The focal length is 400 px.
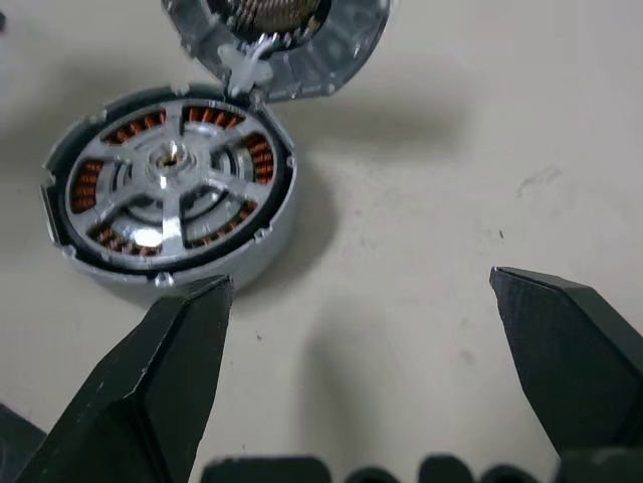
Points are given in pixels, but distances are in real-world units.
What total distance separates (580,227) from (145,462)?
0.601ft

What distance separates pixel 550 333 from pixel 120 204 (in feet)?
0.449

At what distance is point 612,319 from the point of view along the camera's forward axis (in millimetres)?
69

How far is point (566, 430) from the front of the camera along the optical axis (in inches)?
2.88

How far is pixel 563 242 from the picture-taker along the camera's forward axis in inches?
6.60

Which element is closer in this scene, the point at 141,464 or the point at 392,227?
the point at 141,464

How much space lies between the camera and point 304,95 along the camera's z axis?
0.521ft

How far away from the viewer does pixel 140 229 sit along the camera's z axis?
0.140 meters

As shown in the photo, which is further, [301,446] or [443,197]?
[443,197]

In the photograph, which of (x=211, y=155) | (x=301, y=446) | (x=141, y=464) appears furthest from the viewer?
(x=211, y=155)

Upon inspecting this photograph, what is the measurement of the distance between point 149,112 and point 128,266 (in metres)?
0.072

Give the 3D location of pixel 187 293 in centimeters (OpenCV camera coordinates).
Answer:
(-2.7, 1.1, 8.2)

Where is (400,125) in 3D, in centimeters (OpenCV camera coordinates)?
(4.2, -5.8, 19.8)

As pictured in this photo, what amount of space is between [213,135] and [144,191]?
0.122 feet

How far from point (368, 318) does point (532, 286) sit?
74mm

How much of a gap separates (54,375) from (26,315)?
0.091 feet

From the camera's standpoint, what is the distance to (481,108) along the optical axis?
20.3 centimetres

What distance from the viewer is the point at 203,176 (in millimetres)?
151

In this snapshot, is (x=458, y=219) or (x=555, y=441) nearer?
(x=555, y=441)

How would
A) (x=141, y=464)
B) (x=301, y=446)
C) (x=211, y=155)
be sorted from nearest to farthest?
(x=141, y=464) < (x=301, y=446) < (x=211, y=155)

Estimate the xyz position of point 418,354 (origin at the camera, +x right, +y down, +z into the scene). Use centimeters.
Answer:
(3.7, 4.1, 14.4)

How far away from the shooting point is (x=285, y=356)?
5.60 inches

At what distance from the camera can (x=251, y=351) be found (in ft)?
0.467
